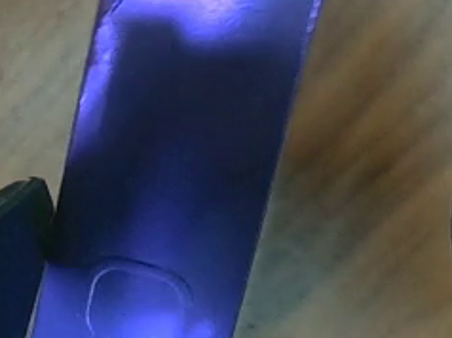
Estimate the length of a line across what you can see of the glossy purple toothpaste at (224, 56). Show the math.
Real span ≈ 3.7 cm
Opposite edges: (96, 23), (297, 76)
Span in pixels = √((297 − 96)² + (76 − 23)²) = 208 px
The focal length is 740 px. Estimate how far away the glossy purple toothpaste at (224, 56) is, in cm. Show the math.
Depth = focal length × real span ÷ span in pixels = 740 × 3.7 ÷ 208 = 13.2 cm
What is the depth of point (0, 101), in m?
0.189
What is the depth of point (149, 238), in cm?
13.8
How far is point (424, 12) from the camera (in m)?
0.178
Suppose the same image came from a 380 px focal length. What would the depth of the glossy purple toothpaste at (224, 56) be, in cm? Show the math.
Depth = focal length × real span ÷ span in pixels = 380 × 3.7 ÷ 208 = 6.8 cm
